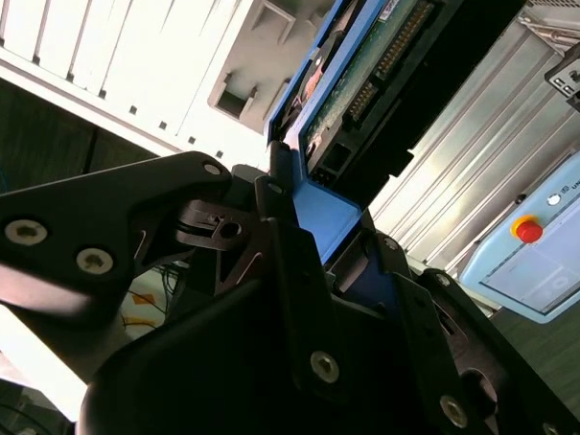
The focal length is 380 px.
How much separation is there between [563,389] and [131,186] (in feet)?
9.057

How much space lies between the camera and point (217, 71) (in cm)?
44.6

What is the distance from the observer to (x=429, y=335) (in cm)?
9.0

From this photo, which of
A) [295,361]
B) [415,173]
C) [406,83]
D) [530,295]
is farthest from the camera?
[530,295]

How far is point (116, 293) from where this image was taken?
69mm

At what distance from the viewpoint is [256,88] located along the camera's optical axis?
44.6 centimetres

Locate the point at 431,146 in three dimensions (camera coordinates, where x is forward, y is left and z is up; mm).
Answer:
(499, -187, 94)

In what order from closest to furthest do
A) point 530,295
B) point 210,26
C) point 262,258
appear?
point 262,258, point 210,26, point 530,295

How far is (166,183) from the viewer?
9.7cm

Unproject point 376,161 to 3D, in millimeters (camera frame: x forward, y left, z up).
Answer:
(130, -30, 19)

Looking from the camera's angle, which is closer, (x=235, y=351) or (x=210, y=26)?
(x=235, y=351)

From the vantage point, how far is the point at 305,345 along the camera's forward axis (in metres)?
0.071

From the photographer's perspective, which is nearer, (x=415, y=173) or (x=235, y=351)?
(x=235, y=351)

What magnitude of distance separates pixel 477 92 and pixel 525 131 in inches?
3.57

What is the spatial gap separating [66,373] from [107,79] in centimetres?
46.8

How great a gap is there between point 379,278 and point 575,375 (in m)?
2.612

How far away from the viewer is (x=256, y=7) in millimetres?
400

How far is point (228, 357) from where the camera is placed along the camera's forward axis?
6.7 cm

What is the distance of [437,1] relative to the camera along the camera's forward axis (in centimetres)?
10.6

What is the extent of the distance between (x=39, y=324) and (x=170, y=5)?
433mm

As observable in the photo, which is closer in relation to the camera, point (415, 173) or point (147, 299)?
point (415, 173)

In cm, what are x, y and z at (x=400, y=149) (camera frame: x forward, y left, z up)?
(12.7, -3.7, 2.3)

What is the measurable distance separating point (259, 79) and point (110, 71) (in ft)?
0.587
